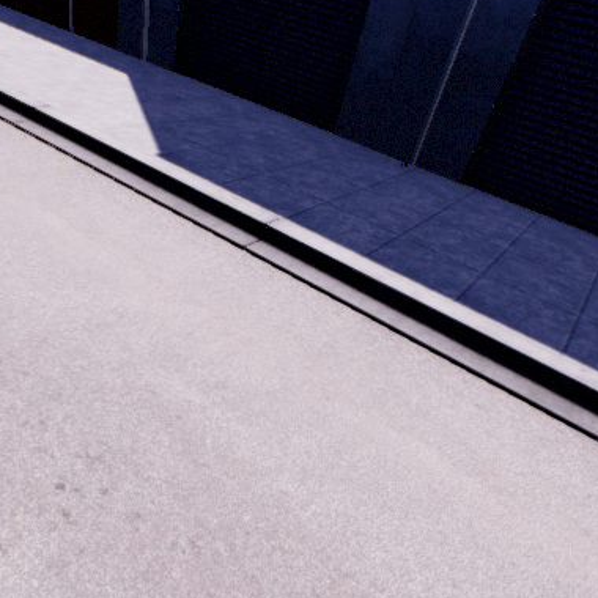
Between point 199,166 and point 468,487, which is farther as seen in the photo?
point 199,166

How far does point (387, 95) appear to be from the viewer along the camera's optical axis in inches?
426

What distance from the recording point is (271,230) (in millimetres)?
6744

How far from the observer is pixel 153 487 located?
3.28 metres

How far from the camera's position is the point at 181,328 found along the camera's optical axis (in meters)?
4.88

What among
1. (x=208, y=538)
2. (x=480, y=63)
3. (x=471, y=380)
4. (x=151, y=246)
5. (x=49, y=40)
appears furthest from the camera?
(x=49, y=40)

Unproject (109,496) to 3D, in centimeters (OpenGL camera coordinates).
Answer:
(-127, -132, -312)

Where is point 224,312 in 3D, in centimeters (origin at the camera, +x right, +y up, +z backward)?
(-81, -16, -529)

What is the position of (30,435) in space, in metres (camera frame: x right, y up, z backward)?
(-1.93, -0.98, -3.37)

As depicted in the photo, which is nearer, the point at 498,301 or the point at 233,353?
the point at 233,353

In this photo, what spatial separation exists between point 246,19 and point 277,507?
39.9ft

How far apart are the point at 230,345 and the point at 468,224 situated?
5.35 meters

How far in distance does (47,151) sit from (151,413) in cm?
581

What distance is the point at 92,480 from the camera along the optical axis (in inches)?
126

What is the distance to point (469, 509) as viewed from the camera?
152 inches

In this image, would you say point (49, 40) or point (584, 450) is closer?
point (584, 450)

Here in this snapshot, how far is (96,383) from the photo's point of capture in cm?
396

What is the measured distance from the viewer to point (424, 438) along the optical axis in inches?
174

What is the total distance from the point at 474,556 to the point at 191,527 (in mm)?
1999

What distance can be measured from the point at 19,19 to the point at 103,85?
6772mm

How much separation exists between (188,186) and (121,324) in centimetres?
318

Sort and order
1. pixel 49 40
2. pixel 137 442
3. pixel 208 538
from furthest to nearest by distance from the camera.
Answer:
pixel 49 40 → pixel 137 442 → pixel 208 538

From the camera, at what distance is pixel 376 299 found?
618 cm
